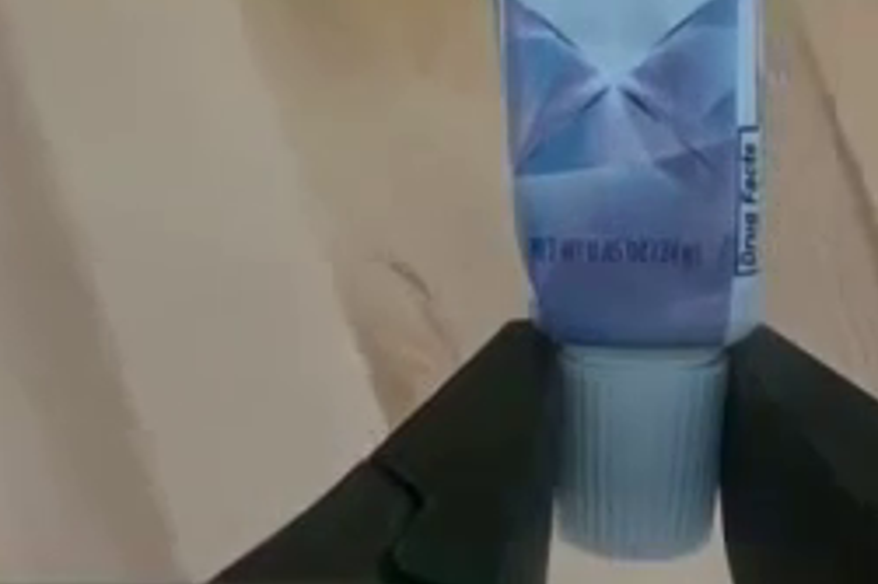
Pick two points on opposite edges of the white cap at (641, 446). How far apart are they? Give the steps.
Actual span ≈ 1.8 cm
Edges: (639, 558), (644, 352)
Span in the image = √((644 - 639)² + (558 - 352)²) = 206 px
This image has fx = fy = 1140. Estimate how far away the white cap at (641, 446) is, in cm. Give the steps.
Depth = focal length · actual span / span in the image = 1140 · 1.8 / 206 = 10.0 cm
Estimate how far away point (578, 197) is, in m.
0.09
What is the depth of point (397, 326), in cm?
19.9
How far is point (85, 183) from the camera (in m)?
0.20
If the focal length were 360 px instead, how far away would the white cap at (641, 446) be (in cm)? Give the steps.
Depth = focal length · actual span / span in the image = 360 · 1.8 / 206 = 3.1 cm
